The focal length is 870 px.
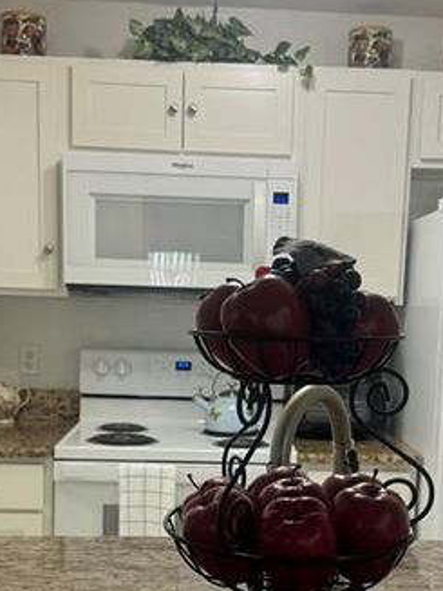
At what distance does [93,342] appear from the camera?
10.8 ft

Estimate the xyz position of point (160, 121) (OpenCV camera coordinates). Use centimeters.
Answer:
(-20, -56, 295)

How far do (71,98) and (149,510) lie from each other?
1.37m

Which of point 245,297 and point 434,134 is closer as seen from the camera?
point 245,297

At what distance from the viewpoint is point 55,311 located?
3.30 metres

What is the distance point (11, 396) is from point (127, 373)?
426mm

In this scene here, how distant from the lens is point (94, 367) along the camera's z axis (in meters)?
3.24

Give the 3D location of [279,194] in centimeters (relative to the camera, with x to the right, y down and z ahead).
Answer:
(19, -32, 286)

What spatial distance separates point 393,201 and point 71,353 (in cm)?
130

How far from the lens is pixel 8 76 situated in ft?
9.72

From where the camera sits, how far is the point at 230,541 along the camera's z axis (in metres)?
0.72

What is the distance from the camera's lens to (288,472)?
0.78 m

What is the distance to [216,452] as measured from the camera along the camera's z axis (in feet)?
8.73

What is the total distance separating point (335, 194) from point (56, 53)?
1.12 m

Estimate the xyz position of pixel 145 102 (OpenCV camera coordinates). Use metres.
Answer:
(-0.25, -0.62, 2.95)

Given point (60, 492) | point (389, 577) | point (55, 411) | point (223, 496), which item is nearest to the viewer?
point (223, 496)

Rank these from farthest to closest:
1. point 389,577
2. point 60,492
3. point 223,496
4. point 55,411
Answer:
1. point 55,411
2. point 60,492
3. point 389,577
4. point 223,496

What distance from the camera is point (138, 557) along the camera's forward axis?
986 mm

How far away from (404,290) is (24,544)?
2.23m

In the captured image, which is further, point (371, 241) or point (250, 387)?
point (371, 241)

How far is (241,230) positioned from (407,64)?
956 mm

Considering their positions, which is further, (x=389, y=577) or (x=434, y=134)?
(x=434, y=134)

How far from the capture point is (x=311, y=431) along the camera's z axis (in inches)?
116
